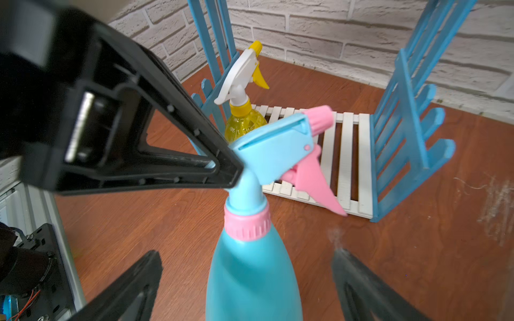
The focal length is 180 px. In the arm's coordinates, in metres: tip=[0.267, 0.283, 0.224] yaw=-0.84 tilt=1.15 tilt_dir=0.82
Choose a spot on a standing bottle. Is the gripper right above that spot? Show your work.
Standing bottle: at (252, 277)
Spot straight below the gripper: (256, 269)
Offset right in the image ≈ -0.003 m
Offset up in the image ≈ -0.003 m
Image right, in the arm's axes = (cos(yaw), sin(yaw)) = (cos(-0.84), sin(-0.84)) = (0.667, -0.745)
Image up, in the arm's axes = (-sin(yaw), cos(yaw)) = (0.745, 0.667)
Move = offset right × image right + offset up × image up = -0.003 × (0.667, -0.745) + (-0.003) × (0.745, 0.667) = (-0.004, 0.000) m
Goal = tip + move = (0.267, 0.283) + (-0.004, 0.000) = (0.263, 0.283) m
Length of the move = √((-0.004)² + 0.000²) = 0.004 m
Lined up (within 0.02 m)? 0.004 < 0.02, so yes
